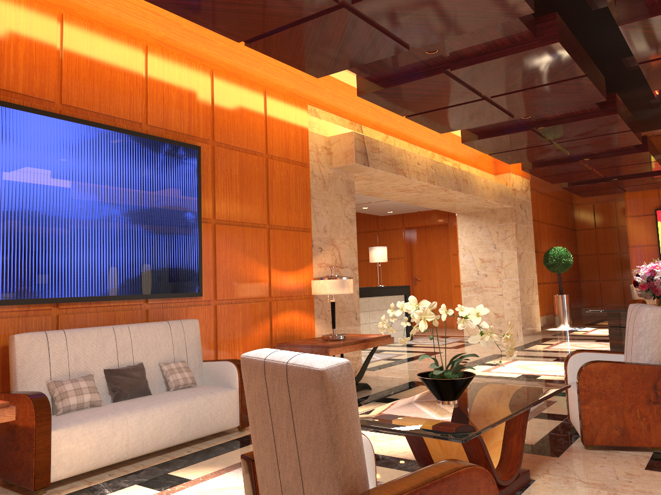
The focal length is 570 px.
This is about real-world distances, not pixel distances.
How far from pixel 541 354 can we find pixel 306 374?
822cm

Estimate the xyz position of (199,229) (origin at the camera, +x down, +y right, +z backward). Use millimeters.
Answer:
(49, -1245, -5449)

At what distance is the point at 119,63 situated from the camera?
497cm

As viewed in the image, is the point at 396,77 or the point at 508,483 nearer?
the point at 508,483

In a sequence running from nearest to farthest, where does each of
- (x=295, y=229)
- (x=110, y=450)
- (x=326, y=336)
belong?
1. (x=110, y=450)
2. (x=326, y=336)
3. (x=295, y=229)

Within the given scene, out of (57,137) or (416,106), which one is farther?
(416,106)

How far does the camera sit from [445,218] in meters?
14.6

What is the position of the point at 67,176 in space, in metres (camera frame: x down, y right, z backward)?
(-0.37, -2.04, -4.43)

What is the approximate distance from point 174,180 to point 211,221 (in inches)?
24.3

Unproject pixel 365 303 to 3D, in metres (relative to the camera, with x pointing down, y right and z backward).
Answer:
(1.50, 0.65, -10.78)

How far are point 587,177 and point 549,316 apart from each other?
4.46 meters

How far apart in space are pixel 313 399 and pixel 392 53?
4156mm

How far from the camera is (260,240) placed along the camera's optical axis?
244 inches

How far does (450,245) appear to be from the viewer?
14504 mm

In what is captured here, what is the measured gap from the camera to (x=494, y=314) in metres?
12.4

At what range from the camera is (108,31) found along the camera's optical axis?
4911mm

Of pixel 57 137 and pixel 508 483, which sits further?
pixel 57 137

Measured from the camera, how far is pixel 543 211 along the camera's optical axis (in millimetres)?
15295

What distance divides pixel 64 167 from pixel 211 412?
2.22 metres

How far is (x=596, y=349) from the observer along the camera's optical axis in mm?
9408

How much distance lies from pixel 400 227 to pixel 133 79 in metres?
11.0

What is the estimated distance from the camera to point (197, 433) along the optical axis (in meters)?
4.35

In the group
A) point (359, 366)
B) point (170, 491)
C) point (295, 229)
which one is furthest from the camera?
point (359, 366)
